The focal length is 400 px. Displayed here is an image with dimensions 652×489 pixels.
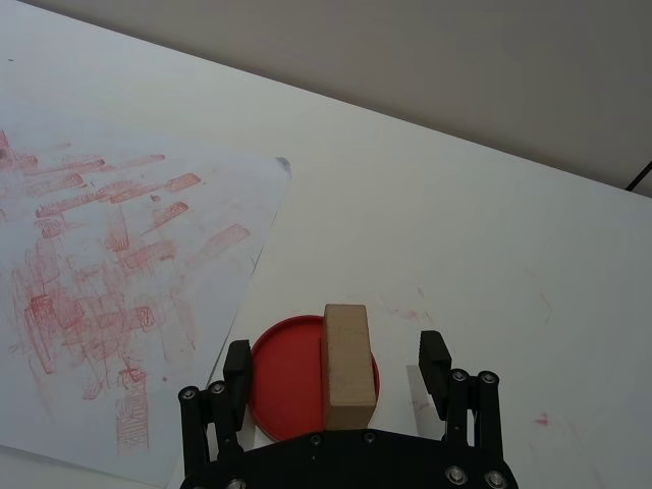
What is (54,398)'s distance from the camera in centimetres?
17.8

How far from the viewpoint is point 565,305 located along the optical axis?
23.8 cm

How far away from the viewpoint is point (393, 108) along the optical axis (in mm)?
341

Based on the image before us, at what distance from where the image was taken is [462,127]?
33.4 cm

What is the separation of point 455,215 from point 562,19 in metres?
0.144

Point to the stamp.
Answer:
(346, 365)

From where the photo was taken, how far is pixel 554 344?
0.735 ft

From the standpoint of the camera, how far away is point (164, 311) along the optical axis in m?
0.205

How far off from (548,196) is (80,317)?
0.308 meters

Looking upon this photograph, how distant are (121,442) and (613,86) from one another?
0.365 m

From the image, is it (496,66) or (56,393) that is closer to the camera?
(56,393)

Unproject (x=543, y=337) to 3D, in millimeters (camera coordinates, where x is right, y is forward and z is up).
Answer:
(122, 226, -53)

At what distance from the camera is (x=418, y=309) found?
0.741ft

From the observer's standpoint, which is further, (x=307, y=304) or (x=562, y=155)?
(x=562, y=155)

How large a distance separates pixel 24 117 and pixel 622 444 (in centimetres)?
39.9

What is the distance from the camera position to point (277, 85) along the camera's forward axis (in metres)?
0.319

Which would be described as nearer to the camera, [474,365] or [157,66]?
[474,365]

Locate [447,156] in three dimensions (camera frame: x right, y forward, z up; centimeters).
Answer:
(9.0, 30.0, 6.6)
